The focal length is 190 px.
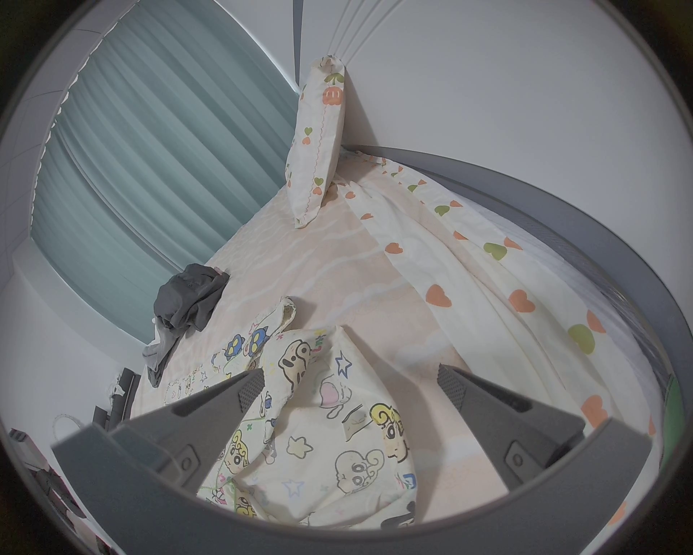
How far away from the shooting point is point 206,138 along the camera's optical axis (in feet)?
2.910

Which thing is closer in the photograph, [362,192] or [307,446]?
[307,446]

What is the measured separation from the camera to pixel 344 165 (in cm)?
62.3

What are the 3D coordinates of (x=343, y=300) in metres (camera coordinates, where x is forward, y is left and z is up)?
(0.211, 0.002, -0.026)

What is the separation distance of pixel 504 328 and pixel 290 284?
0.281 meters

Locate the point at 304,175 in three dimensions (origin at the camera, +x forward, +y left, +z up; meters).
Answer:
(0.420, 0.102, 0.252)

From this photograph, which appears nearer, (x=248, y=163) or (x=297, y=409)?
(x=297, y=409)

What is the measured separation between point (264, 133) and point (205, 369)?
1440 mm

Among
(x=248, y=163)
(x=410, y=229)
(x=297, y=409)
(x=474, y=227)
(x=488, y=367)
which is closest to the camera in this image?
(x=488, y=367)

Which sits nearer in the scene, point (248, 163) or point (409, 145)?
point (409, 145)

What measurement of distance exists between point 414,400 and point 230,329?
1.114ft

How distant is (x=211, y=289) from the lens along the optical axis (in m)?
0.465

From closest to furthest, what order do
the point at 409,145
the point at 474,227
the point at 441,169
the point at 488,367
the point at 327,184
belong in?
the point at 488,367 → the point at 474,227 → the point at 441,169 → the point at 409,145 → the point at 327,184

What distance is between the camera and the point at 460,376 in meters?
0.072

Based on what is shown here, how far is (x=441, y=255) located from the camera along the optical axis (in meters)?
0.178

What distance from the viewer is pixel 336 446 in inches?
4.54

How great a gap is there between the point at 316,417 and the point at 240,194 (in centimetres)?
150.4

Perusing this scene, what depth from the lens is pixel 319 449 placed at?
0.118m

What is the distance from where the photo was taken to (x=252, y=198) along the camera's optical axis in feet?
4.115

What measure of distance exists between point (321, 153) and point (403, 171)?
0.192 m

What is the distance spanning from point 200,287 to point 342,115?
0.589 m

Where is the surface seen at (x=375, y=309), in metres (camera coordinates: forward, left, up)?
(0.179, -0.029, -0.031)

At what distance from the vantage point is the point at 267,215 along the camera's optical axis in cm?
70.7
